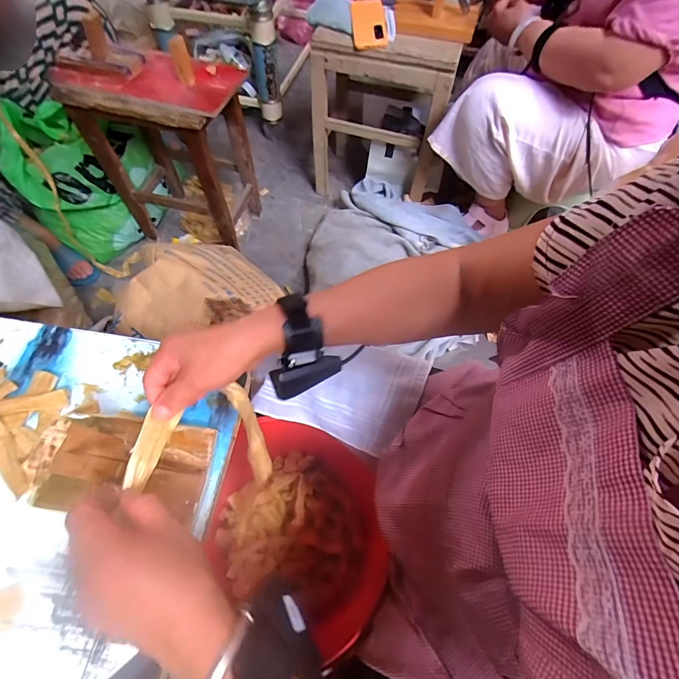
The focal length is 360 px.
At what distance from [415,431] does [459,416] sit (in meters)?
0.052

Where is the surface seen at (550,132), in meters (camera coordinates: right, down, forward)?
(0.468, -0.458, 0.802)

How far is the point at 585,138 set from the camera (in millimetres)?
840

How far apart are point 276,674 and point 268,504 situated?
0.473m

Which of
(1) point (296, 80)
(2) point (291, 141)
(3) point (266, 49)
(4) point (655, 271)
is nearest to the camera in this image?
(4) point (655, 271)

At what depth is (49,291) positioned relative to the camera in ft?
2.451

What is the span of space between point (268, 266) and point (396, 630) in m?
0.939

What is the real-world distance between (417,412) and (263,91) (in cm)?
126.7

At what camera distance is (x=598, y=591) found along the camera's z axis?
0.178 metres

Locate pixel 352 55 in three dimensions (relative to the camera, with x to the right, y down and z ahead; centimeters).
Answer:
(3.0, -66.5, 84.7)

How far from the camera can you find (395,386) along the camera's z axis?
0.450 meters

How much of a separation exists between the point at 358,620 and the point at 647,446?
44.0 cm

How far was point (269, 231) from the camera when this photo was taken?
1.157m

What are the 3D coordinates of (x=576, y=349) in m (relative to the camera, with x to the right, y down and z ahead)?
(0.155, 0.007, 0.238)

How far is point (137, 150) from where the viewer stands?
1.037m

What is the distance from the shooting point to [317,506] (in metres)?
0.657

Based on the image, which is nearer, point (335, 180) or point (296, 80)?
point (335, 180)

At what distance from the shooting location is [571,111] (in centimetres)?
78.5

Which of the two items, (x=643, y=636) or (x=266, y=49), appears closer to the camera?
(x=643, y=636)

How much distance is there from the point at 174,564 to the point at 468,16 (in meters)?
1.157

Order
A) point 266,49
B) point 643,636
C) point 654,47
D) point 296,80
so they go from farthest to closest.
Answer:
1. point 296,80
2. point 266,49
3. point 654,47
4. point 643,636

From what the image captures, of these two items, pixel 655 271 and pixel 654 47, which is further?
pixel 654 47

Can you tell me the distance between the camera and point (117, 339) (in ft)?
1.374
